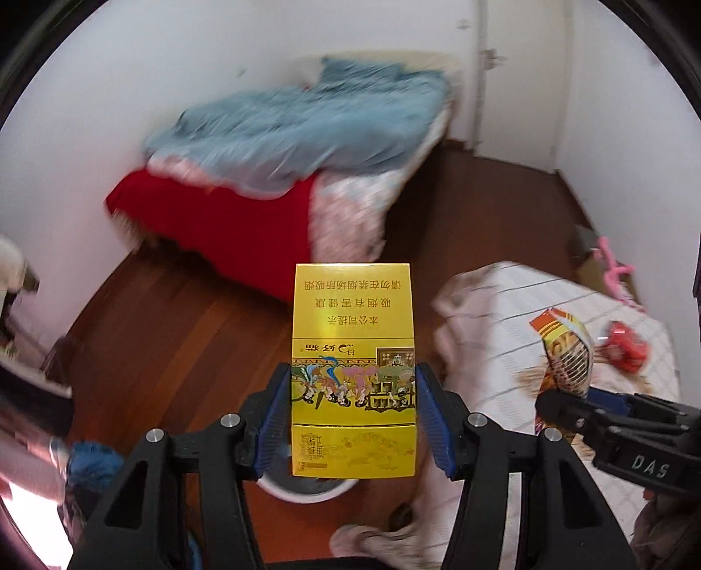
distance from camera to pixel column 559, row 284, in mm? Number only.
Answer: 436
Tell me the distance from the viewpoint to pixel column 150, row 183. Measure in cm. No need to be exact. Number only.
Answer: 88
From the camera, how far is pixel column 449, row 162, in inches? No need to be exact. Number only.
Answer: 73
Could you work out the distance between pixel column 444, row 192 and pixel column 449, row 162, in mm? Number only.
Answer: 590
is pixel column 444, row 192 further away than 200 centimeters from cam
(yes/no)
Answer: no
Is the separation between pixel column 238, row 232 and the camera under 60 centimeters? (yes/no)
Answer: no
